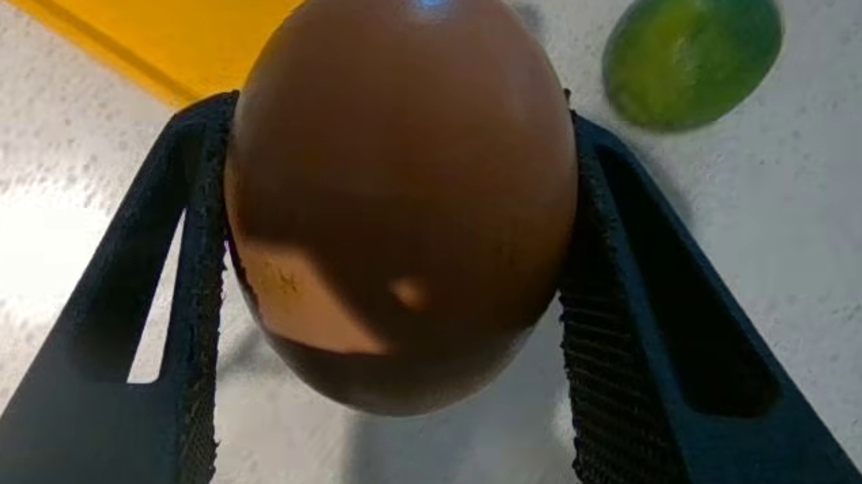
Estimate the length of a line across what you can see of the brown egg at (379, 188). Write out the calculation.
Actual size: about 4.0 cm
Opposite edges: (226, 188), (575, 188)
Apparent size = 575 - 226 = 349 px
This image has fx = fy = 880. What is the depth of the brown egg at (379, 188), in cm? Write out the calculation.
Distance = focal length * actual size / apparent size = 880 * 4.0 / 349 = 10.1 cm
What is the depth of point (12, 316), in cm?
39.7
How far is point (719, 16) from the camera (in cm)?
36.9
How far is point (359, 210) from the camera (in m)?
0.093
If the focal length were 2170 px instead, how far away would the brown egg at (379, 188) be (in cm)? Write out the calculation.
Distance = focal length * actual size / apparent size = 2170 * 4.0 / 349 = 24.9 cm
